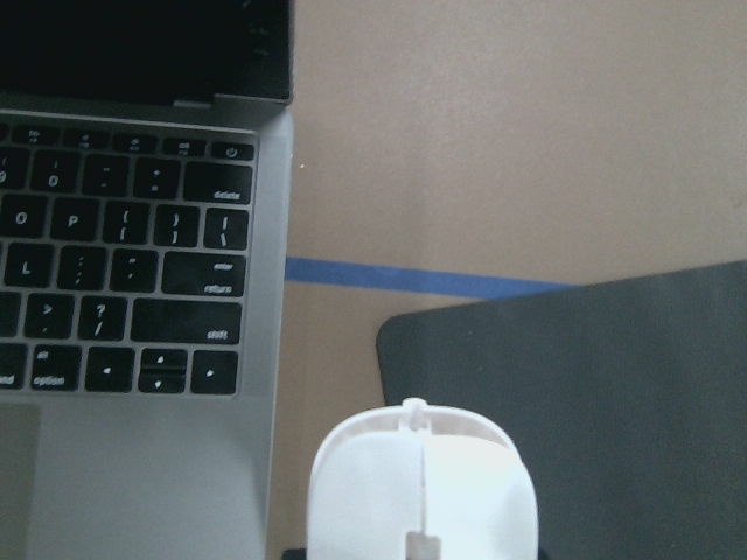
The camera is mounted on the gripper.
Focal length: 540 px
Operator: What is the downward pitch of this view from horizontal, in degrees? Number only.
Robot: 79
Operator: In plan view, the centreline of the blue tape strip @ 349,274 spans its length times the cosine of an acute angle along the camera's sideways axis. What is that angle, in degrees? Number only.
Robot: 4
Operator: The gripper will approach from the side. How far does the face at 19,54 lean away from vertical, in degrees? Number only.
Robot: 1
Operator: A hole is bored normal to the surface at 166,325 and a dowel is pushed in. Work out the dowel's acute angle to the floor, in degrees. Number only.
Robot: 89
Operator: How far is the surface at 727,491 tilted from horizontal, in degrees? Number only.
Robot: 0
